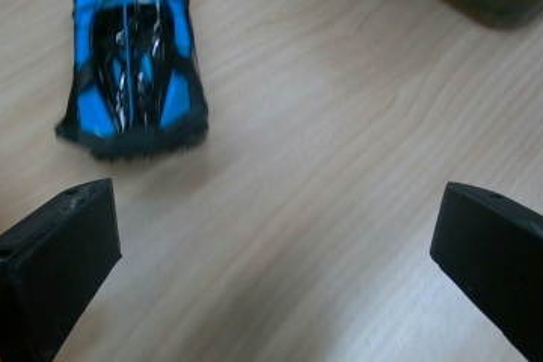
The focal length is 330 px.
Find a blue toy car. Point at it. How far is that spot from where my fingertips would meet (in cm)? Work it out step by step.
Where the fingertips would meet: at (272, 202), depth ≈ 11.4 cm
Blue toy car: at (130, 71), depth ≈ 16.4 cm
Ahead = object depth − fingertip depth = 16.4 − 11.4 = 5.0 cm
Right of the fingertips ≈ -6.7 cm
Down from the fingertips ≈ -6.2 cm
Total distance = √(ahead² + right² + down²) = √(5.0² + (-6.7)² + (-6.2)²) = 10.4 cm
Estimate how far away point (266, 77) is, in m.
0.195
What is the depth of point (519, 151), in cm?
17.6
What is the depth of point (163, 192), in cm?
16.7
